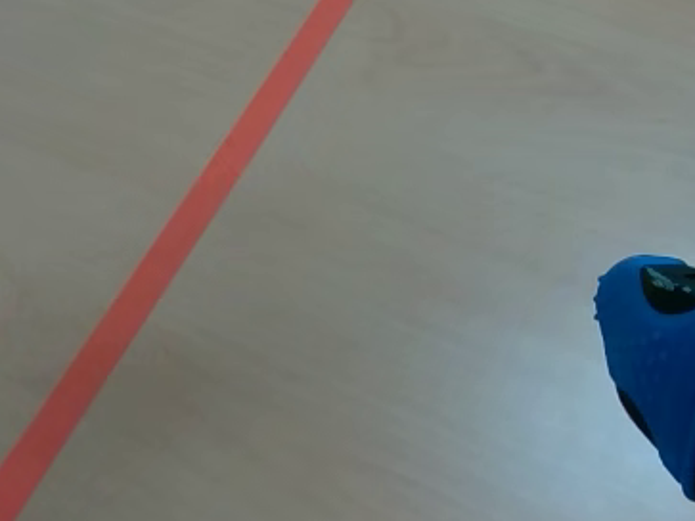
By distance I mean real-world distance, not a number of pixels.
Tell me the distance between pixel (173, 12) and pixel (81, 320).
20.8 cm.

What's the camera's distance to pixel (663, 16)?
41.8 cm.

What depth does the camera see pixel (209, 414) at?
33.1 cm.

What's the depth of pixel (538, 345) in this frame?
33.1 cm.

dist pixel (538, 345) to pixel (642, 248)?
7.2 cm.

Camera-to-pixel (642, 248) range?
34.9 cm.

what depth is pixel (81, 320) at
36.1 cm.

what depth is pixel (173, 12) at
46.1 cm.

